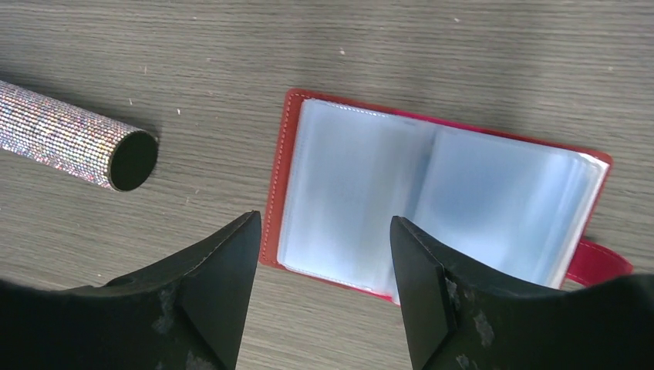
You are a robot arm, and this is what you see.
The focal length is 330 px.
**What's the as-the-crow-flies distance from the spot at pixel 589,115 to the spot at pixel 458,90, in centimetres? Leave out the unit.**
5.9

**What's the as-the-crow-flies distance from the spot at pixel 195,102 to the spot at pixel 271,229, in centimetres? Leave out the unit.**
8.7

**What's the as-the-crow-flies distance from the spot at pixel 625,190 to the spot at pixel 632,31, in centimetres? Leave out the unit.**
7.0

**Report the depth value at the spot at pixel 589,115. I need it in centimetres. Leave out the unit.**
15.2

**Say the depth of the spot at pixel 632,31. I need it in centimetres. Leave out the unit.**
14.2

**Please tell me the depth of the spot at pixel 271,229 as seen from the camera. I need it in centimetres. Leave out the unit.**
19.6

